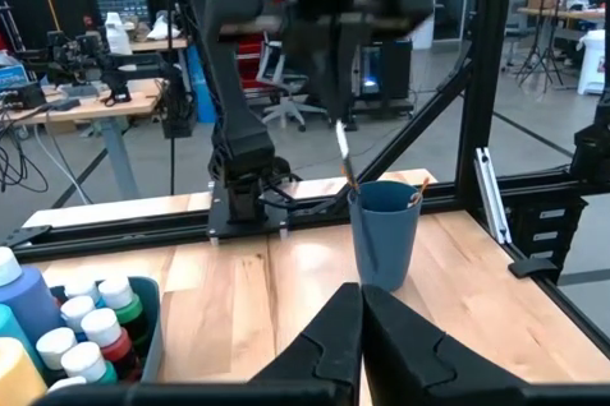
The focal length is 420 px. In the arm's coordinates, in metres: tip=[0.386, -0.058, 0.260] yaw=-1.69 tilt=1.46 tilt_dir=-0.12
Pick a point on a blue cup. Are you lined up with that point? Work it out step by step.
Blue cup: at (385, 233)
Going straight down, the gripper lands: below the picture
Error right in the picture ~ 0.051 m
Error up in the picture ~ 0.326 m
Picture right, in the arm's axes = (cos(yaw), sin(yaw)) = (cos(-1.69), sin(-1.69)) = (-0.119, -0.993)
Picture up, in the arm's axes = (-sin(yaw), cos(yaw)) = (0.993, -0.119)
Move = error right * picture right + error up * picture up = 0.051 * (-0.119, -0.993) + 0.326 * (0.993, -0.119) = (0.318, -0.089) m
New position = tip + move = (0.386, -0.058) + (0.318, -0.089) = (0.704, -0.147) m
Distance to move = sqrt(0.318**2 + (-0.089)**2) = 0.330 m
Lined up (within 0.02 m)? 0.330 >= 0.02, so no
